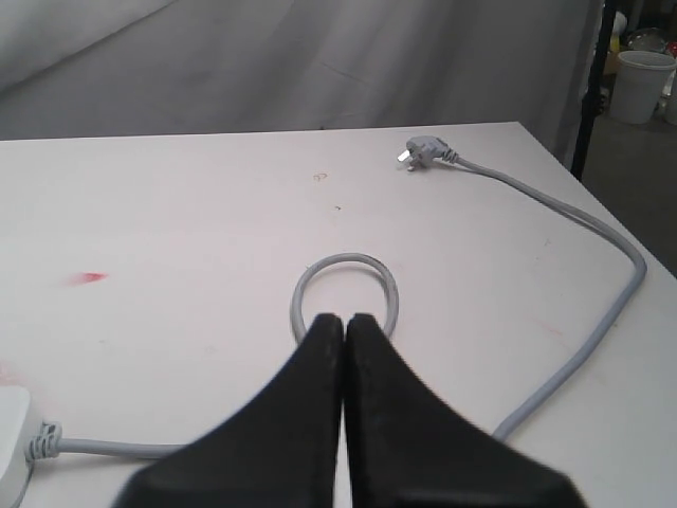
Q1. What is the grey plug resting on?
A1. The white table

Q2. Camera distance of the spot at [212, 25], in centimeters? Round it. Just the number.
A2. 88

Q3. Depth to the small grey plug seen at [422, 153], please. I need it in centimeters. Round it. Just the number.
A3. 58

Q4. Please report the distance between the lens and the spot at [176, 439]. I need it in centimeters. Round it. Just the number.
A4. 31

Q5. From the camera's point of view, is the white bucket seen at [641, 85] or the spot at [47, 229] farther away?
A5. white bucket seen at [641, 85]

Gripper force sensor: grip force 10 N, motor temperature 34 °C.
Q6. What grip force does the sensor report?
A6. 10 N

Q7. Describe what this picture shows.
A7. A robot's dark gripper points over a white tabletop where a grey cable with a plug on its end runs in a loop from a white device at the left edge.

